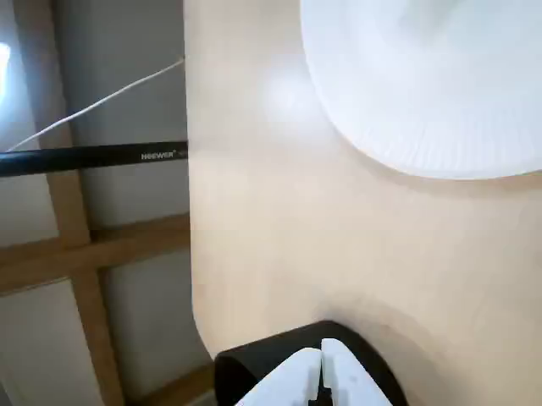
Give the 3D distance separating the spot at (x=306, y=97) and the spot at (x=219, y=339). I need it in centimeters.
34.6
The spot at (x=218, y=321) is how far from the camera in centimeters?
41.9
how far away is the spot at (x=367, y=200) from the spot at (x=218, y=321)
I need it in centimeters.
30.5
Estimate the camera's range to the spot at (x=540, y=167). I need it in centimeters.
11.1
I need to know: is the spot at (x=219, y=339) nearer the camera than the spot at (x=337, y=222) is?
no
distance from the spot at (x=540, y=167) to the spot at (x=337, y=222) in centimeters?
11.1
What distance separates the spot at (x=306, y=97) from the camera in centimeters?
21.0
Estimate the camera's range to the spot at (x=367, y=200). I need it in centimeters.
18.5
